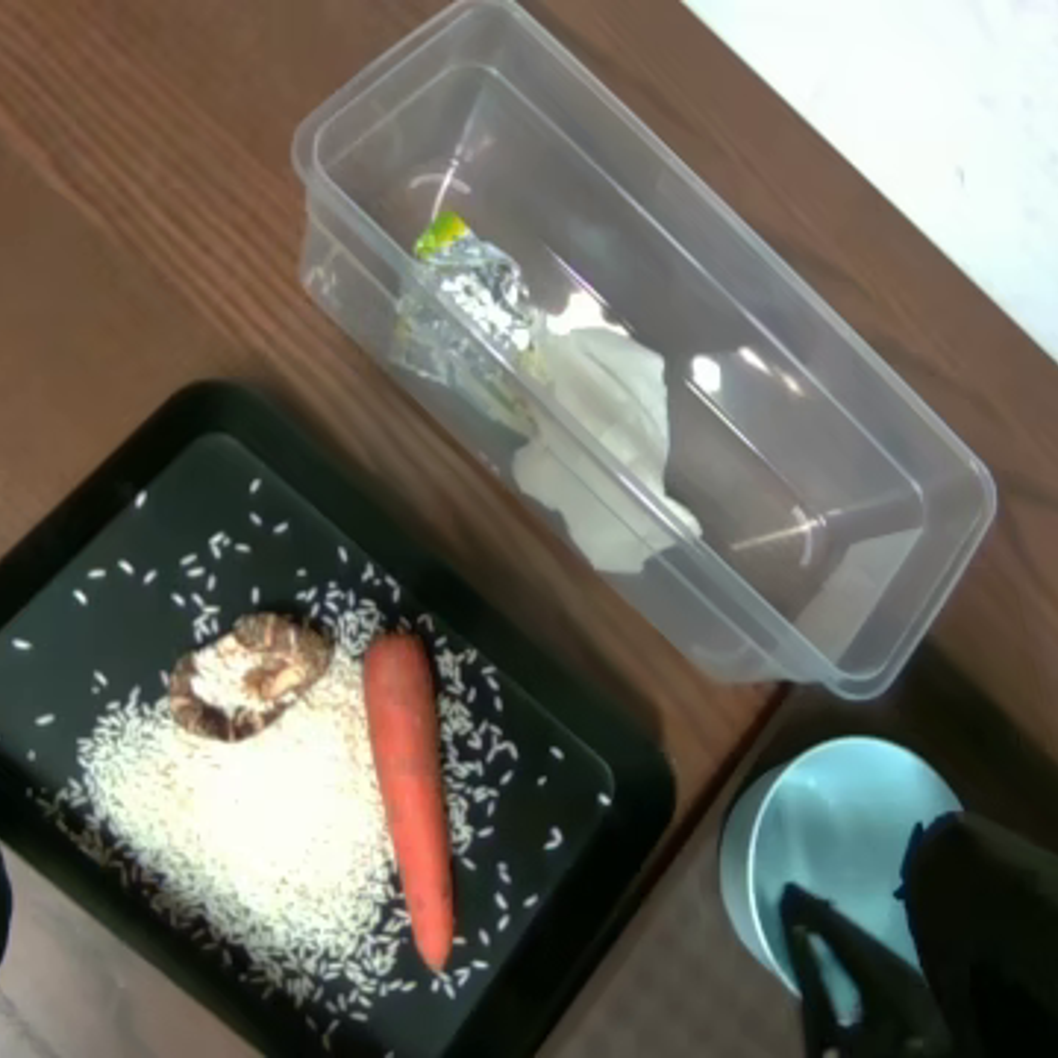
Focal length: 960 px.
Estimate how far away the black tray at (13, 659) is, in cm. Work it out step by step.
Actual size ≈ 29.3 cm
Opposite edges: (32, 533), (566, 1002)
Size in pixels = √((566 − 32)² + (1002 − 533)²) = 711 px
Depth = focal length × actual size / size in pixels = 960 × 29.3 / 711 = 39.6 cm
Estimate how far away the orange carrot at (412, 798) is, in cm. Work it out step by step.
Actual size ≈ 13.6 cm
Opposite edges: (391, 635), (436, 970)
Size in pixels = √((436 − 391)² + (970 − 635)²) = 338 px
Depth = focal length × actual size / size in pixels = 960 × 13.6 / 338 = 38.6 cm
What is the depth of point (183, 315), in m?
0.43
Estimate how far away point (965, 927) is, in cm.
8.4
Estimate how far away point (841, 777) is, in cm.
44.6
